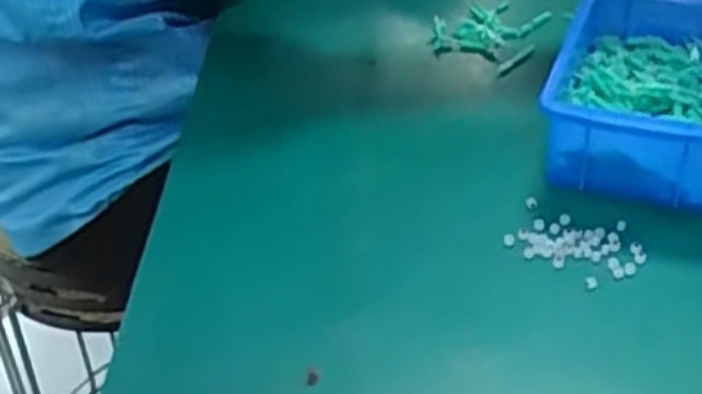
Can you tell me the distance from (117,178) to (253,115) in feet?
0.559

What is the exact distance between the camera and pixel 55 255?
0.775 m

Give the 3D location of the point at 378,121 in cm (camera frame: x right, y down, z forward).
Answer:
(1.6, -4.5, 52.2)

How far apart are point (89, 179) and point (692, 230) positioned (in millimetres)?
463

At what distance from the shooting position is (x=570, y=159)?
44.7cm

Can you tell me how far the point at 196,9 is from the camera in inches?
25.26

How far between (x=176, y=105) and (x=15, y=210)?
18.1 cm

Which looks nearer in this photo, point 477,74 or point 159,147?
point 477,74

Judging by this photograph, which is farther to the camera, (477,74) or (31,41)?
(31,41)

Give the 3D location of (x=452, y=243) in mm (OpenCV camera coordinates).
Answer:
(50, 23, 439)

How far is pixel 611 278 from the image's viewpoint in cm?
40.9

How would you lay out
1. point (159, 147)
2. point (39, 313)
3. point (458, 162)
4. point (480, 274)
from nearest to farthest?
point (480, 274) < point (458, 162) < point (159, 147) < point (39, 313)

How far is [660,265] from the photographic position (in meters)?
0.415

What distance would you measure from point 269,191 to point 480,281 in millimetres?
132

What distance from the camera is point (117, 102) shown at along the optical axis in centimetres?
68.2

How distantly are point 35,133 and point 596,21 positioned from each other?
1.378ft

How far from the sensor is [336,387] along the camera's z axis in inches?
14.55

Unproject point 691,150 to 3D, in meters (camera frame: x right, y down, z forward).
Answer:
(0.161, -0.022, 0.416)

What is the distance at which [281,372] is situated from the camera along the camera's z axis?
37.5 cm

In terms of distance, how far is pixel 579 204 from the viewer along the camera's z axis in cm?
44.5

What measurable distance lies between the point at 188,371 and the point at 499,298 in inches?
5.63

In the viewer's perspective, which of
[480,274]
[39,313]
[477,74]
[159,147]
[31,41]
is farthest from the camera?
[39,313]

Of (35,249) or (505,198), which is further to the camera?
(35,249)
